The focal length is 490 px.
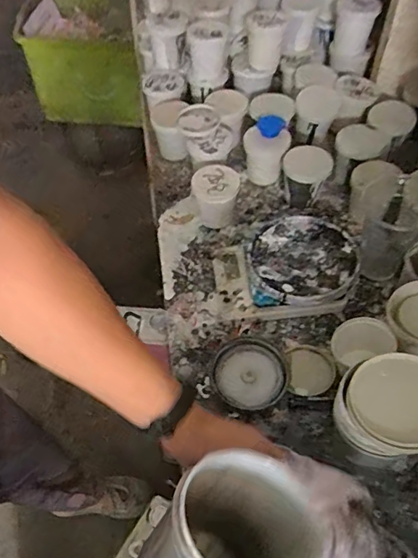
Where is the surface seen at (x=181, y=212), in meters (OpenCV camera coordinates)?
(-0.049, -0.097, 0.822)

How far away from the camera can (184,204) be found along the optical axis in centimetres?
82.5

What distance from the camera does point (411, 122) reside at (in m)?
0.83

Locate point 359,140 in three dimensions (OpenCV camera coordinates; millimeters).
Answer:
(235, -208, 853)

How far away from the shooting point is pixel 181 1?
936 mm

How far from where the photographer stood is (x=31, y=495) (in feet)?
2.82

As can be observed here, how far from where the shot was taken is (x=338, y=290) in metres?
0.69

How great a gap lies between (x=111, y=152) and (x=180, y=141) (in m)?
1.10

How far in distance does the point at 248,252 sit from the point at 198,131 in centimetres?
22.8

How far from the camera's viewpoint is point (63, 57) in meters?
1.59

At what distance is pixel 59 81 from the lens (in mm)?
1624

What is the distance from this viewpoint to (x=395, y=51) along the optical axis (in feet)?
3.09

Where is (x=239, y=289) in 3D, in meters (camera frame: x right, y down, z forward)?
(0.040, 0.022, 0.706)

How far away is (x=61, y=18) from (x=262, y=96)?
3.357ft

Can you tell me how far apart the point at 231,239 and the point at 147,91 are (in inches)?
12.26

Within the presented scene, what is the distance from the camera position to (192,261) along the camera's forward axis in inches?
30.17

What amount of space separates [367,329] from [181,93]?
1.822 feet
